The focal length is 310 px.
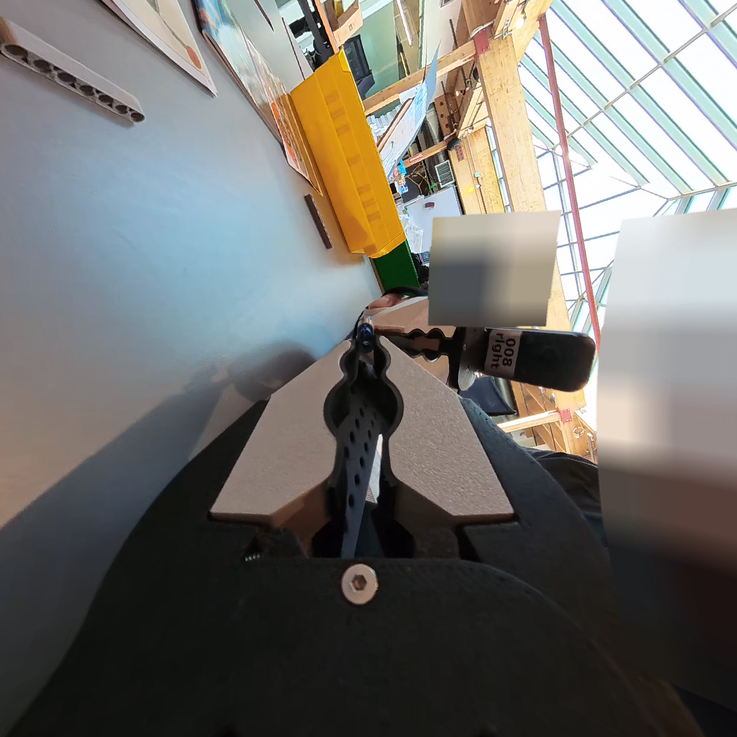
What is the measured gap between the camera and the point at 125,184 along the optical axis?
0.136m

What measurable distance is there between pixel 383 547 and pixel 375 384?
15.7cm

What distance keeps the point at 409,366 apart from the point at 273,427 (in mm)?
51

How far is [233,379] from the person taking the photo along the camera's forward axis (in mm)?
163

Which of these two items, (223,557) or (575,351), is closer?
(223,557)

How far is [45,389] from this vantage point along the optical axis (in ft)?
0.286

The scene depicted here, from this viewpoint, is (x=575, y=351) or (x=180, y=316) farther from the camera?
(x=575, y=351)

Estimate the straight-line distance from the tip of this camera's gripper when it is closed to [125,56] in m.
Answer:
0.194

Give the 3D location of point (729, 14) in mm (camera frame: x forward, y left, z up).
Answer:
(3287, -3834, 3768)

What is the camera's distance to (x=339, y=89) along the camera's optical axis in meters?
0.481

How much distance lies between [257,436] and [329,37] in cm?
327.5

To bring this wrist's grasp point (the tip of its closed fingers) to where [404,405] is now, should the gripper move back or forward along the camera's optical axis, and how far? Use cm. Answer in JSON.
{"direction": "back", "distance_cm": 6.0}

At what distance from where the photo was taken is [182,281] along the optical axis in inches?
5.91

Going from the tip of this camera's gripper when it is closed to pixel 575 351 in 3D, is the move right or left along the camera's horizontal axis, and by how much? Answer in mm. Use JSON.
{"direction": "right", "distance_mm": 149}

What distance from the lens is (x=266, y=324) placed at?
0.697 feet

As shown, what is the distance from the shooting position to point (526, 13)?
471.4 centimetres

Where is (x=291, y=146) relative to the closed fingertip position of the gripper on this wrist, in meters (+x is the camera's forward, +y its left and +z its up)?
(0.247, 0.099, 0.273)

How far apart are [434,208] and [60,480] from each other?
4147mm

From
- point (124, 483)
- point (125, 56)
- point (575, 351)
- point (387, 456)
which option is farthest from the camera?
point (575, 351)

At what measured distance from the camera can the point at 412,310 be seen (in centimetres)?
18.8

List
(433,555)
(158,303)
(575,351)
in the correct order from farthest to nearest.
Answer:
1. (575,351)
2. (158,303)
3. (433,555)

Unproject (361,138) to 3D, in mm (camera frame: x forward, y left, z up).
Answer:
(503, 11, 374)

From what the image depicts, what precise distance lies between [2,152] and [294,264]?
206 millimetres

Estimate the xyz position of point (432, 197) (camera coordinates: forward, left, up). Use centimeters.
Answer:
(366.2, -76.1, 203.0)

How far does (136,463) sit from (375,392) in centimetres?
26.1

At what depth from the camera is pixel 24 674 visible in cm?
6.8

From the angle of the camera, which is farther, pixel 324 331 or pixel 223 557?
pixel 324 331
